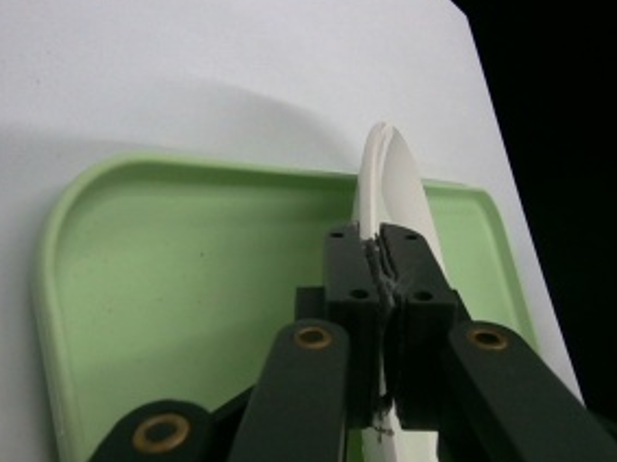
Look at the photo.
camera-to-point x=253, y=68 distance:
0.197 metres
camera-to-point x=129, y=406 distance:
0.121 metres
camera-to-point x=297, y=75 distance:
0.223 metres
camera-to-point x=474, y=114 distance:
0.466 metres
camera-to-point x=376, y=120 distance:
0.279 metres
